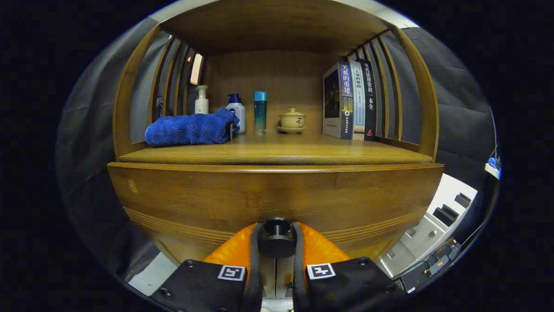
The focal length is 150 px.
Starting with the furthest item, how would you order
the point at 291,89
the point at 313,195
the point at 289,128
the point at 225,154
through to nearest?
1. the point at 291,89
2. the point at 289,128
3. the point at 225,154
4. the point at 313,195

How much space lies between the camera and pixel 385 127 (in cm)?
31.0

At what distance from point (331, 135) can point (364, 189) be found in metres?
0.32

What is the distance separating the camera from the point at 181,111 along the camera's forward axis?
367 millimetres

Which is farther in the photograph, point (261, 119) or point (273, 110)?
point (273, 110)

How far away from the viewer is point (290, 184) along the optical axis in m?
0.13

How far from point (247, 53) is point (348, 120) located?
0.45 m

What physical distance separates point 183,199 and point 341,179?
16.5 cm

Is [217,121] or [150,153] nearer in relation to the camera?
[150,153]

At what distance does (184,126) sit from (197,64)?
1.383 ft

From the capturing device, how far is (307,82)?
0.48 metres

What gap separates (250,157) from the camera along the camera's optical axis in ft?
0.52

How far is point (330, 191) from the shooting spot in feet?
0.45

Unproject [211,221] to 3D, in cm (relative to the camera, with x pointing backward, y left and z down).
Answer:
(-14.3, 7.2, 8.1)

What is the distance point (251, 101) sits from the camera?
1.617 ft

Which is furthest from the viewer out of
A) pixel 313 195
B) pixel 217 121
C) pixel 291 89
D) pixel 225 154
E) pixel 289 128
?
pixel 291 89

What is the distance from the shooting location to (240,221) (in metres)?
0.14

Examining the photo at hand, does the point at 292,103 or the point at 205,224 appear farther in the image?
the point at 292,103

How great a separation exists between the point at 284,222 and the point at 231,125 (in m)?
0.24

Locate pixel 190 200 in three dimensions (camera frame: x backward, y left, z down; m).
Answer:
(-0.138, 0.092, 0.053)

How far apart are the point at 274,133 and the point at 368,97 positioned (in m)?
0.31

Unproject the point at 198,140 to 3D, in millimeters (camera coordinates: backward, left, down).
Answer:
(-240, 136, -33)

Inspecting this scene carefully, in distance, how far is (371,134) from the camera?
354 millimetres
